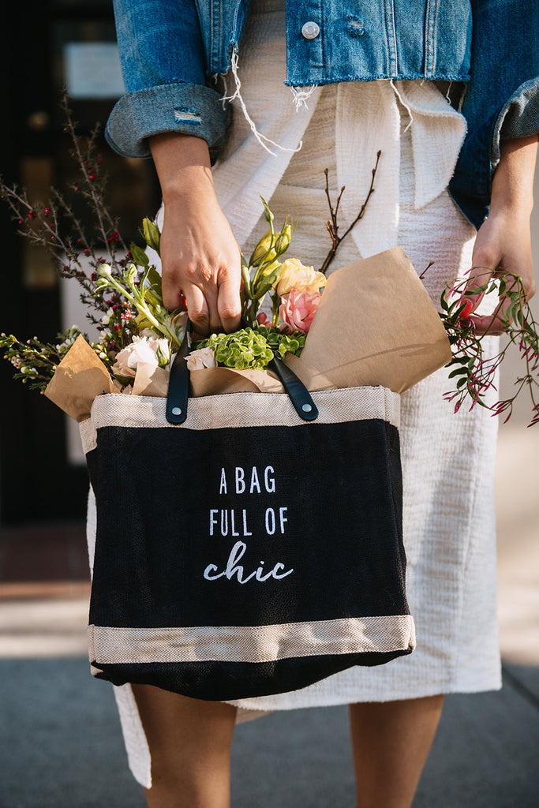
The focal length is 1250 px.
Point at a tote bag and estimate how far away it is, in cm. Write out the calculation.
Pixel: (245, 540)
Endpoints: (93, 579), (401, 502)
Apparent size = sqrt((401 - 93)^2 + (579 - 502)^2) = 317 px
Real size ≈ 30.5 cm
Depth = focal length * real size / apparent size = 1250 * 30.5 / 317 = 120.3 cm
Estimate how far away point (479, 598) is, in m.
1.54
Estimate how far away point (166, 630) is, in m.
1.19
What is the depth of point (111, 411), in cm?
119.5
